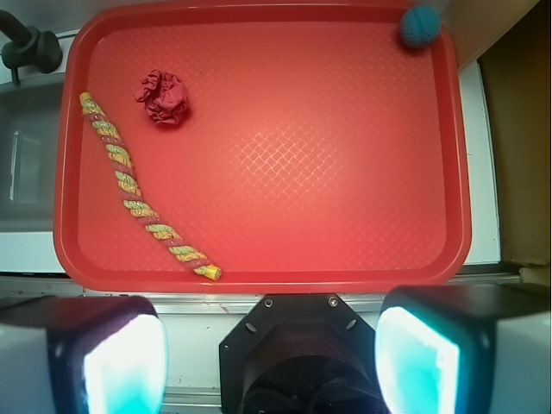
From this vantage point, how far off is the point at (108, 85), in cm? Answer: 32.2 centimetres
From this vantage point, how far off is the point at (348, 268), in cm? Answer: 30.0 centimetres
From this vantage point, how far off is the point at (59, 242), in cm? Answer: 29.6 centimetres
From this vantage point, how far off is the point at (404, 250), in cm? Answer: 30.1 centimetres
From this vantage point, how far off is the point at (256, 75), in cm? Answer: 32.0 centimetres
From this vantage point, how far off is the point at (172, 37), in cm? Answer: 32.7 centimetres
